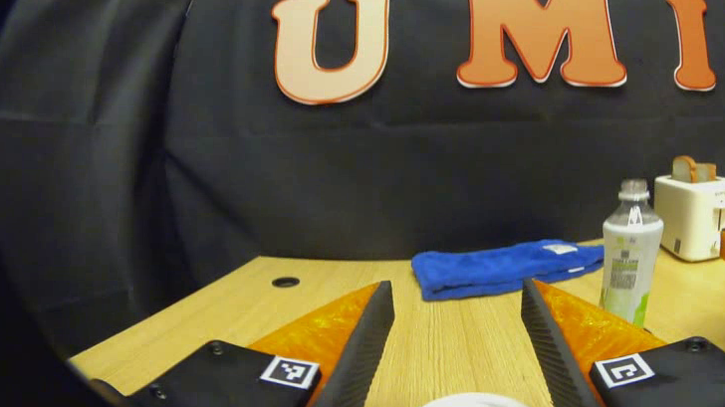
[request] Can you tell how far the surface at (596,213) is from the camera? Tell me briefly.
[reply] It's about 22.0 inches away.
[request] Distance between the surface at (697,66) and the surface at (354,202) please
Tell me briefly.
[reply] Approximately 36.4 inches.
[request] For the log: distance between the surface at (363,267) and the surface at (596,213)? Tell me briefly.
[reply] I'd say 20.9 inches.
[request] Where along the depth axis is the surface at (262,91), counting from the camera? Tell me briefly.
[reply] It's about 27.5 inches away.
